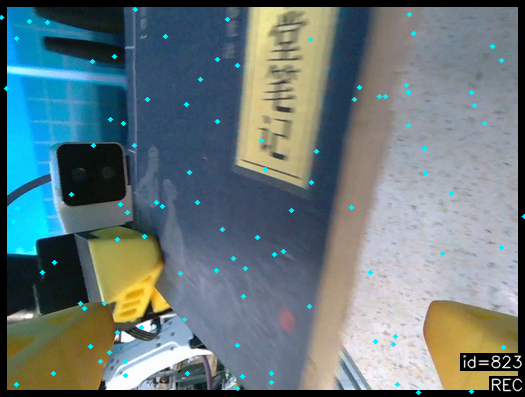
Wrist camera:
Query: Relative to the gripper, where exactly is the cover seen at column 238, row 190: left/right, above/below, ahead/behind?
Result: Left 0.9 cm, then up 3.1 cm, then forward 2.3 cm.
